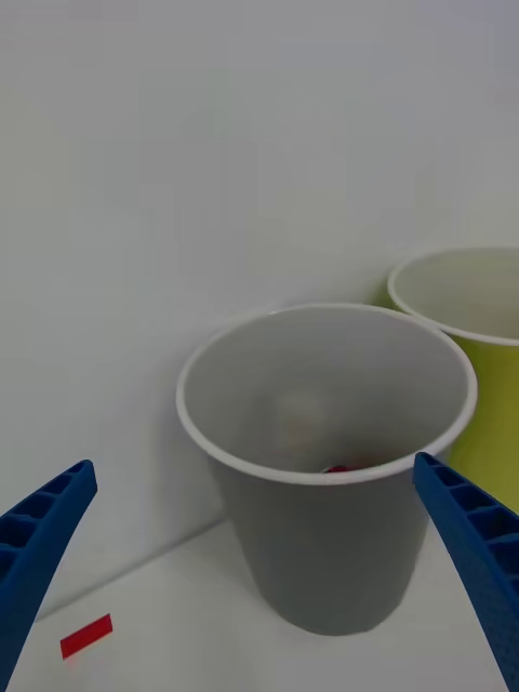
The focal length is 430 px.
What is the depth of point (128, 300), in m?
0.33
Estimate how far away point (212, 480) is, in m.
0.45
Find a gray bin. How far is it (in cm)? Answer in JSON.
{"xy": [325, 551], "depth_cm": 28.0}
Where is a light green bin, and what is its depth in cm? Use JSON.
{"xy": [497, 399], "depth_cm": 34.6}
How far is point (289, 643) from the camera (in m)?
0.36
